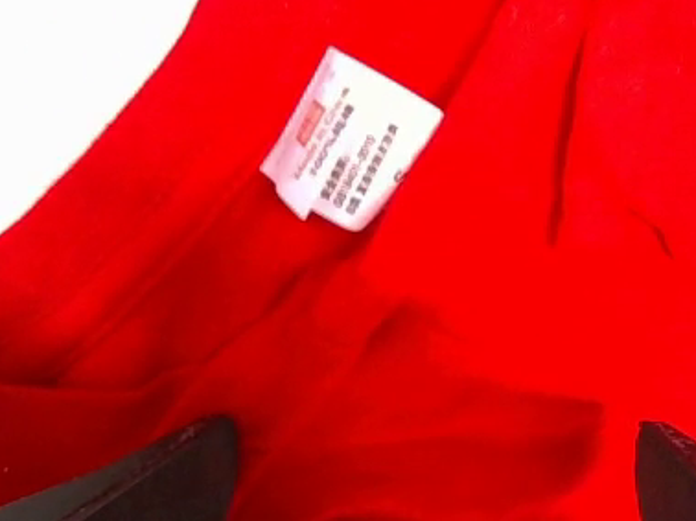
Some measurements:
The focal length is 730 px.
need width of the white label
(Unit: cm) Format: JSON

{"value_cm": 2.4}

